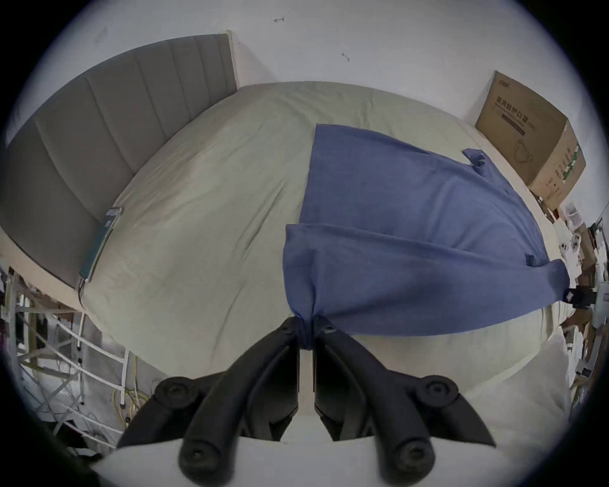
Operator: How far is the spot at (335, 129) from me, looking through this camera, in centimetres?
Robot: 33.4 centimetres
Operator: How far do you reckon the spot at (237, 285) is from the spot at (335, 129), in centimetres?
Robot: 35.7 centimetres
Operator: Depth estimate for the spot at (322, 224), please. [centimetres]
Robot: 21.0 centimetres
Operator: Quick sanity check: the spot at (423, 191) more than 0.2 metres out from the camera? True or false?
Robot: true
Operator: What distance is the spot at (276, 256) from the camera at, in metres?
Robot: 0.197 metres
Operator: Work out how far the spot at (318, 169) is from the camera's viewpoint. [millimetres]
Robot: 270 millimetres
